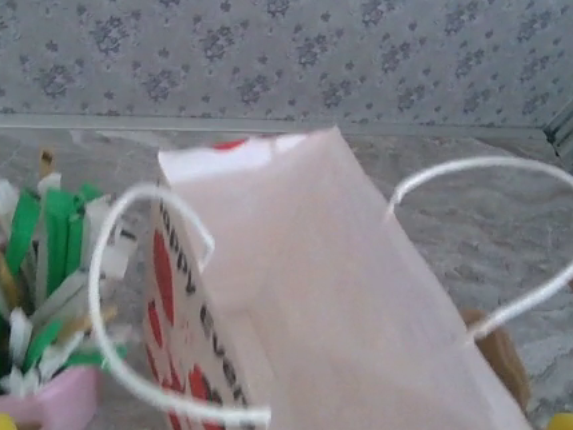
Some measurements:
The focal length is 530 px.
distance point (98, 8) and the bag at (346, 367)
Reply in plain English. About 0.42 m, straight-line.
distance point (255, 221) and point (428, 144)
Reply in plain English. About 0.46 m, straight-line.
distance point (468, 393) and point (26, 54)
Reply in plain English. About 0.53 m, straight-line.
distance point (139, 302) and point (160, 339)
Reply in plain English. About 0.14 m, straight-line.
